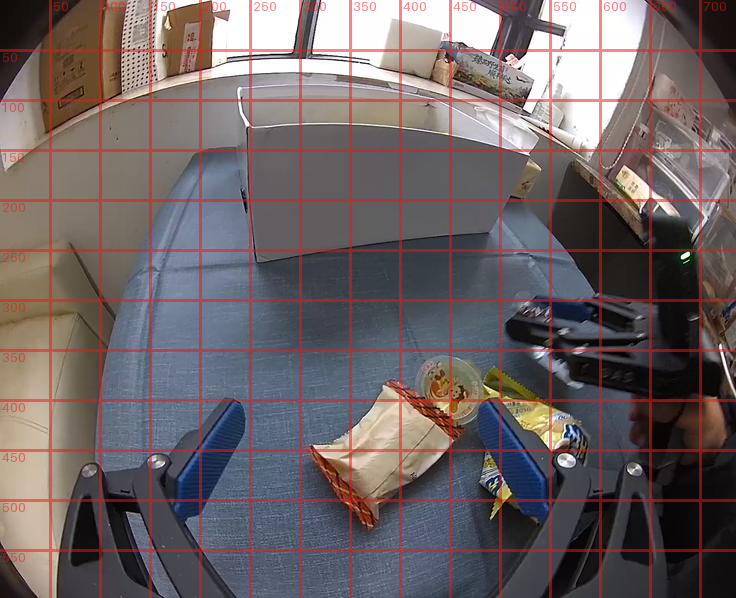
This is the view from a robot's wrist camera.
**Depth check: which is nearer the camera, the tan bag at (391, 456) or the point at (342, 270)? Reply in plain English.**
The tan bag at (391, 456) is closer.

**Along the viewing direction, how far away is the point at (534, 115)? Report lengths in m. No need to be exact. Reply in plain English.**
Maybe 0.57 m.

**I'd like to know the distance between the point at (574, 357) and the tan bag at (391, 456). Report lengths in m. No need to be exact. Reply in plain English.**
Roughly 0.12 m.

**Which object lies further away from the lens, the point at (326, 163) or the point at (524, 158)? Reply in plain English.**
I think the point at (524, 158).

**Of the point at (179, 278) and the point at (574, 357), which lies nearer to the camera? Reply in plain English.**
It looks like the point at (574, 357) is nearer.

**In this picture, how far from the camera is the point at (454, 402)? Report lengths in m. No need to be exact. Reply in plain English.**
The camera is 0.16 m from the point at (454, 402).

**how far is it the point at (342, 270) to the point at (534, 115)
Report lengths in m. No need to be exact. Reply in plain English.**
They're about 0.85 m apart.

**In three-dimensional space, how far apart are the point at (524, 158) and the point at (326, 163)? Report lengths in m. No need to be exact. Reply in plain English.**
Close to 0.22 m.

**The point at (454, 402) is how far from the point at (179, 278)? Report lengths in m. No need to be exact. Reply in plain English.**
About 0.24 m.

